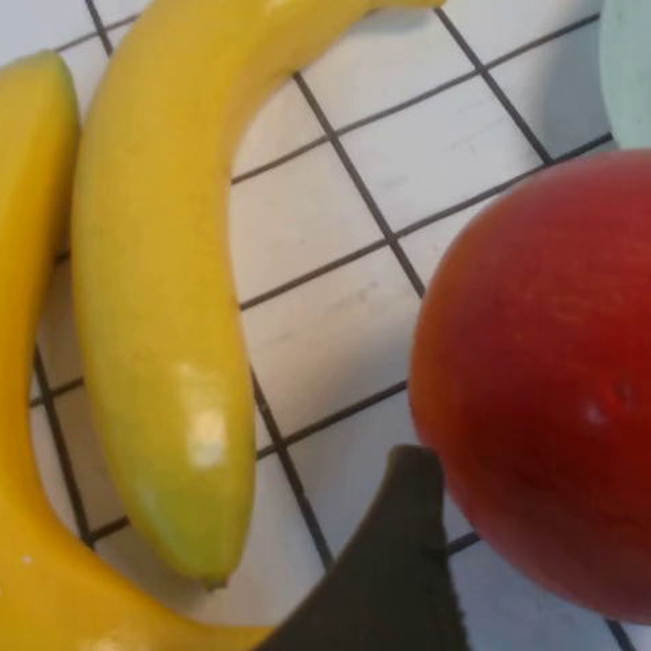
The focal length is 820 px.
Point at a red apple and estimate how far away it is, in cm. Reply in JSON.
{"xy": [627, 380], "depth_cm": 10.4}
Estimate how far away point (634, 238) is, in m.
0.11
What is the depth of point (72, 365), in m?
0.21
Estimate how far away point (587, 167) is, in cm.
12.0
